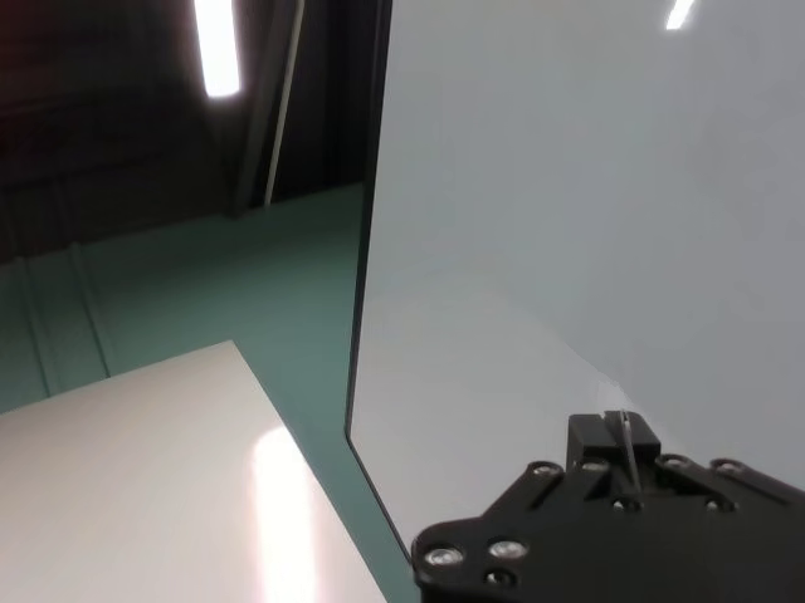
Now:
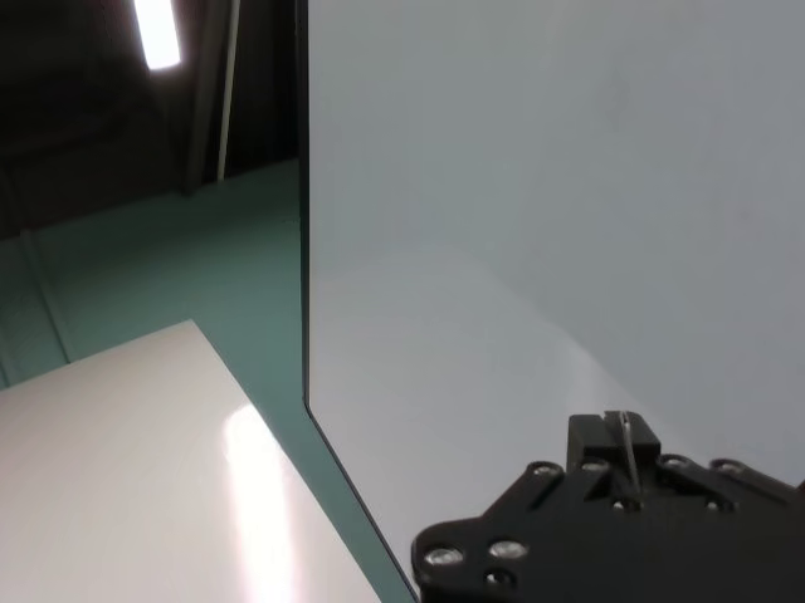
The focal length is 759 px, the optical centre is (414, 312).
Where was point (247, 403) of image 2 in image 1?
[280, 426]
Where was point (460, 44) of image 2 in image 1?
[545, 94]
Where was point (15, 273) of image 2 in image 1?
[63, 285]
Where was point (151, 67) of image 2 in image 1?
[210, 94]
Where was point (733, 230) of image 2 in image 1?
out of view
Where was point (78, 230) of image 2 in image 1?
[126, 247]
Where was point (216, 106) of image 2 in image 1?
[269, 134]
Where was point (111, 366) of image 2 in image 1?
[150, 382]
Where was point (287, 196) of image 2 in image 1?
[330, 225]
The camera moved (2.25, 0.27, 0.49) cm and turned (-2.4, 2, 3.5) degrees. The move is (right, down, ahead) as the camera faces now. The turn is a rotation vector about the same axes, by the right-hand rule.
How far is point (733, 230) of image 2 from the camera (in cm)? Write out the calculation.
Same point in image 1: out of view, so can't triangulate
Depth ≈ 28.0 cm
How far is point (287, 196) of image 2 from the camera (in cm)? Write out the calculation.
Same point in image 1: (330, 225)
Lens distortion: small
With the camera's turn undone = (330, 225) rotated by (2.4, -2, -3.5) degrees = (296, 198)
Disparity in x = 296 − 287 = 9 px, too small to triangulate
Depth ≈ 202.4 cm
